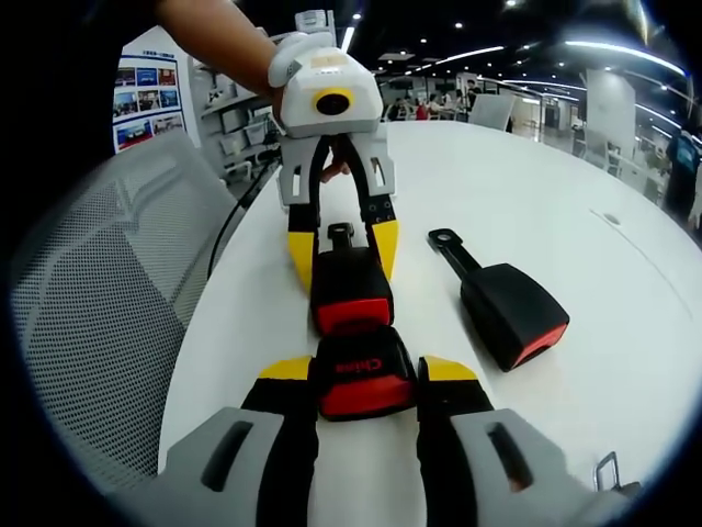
### i need the depth for point [287, 298]
0.193 metres

### depth check: point [371, 304] beyond point [335, 132]? Yes or no?
no

### For point [194, 176] and point [278, 287], whose distance to the camera is larger?
point [194, 176]

### How far off is point [341, 406] from whoever took this picture?
0.093 metres

### If I'm looking through this camera, how far away is point [219, 303]?
0.195 metres

### Please estimate how far point [194, 176] lies from point [335, 132].
0.258 metres

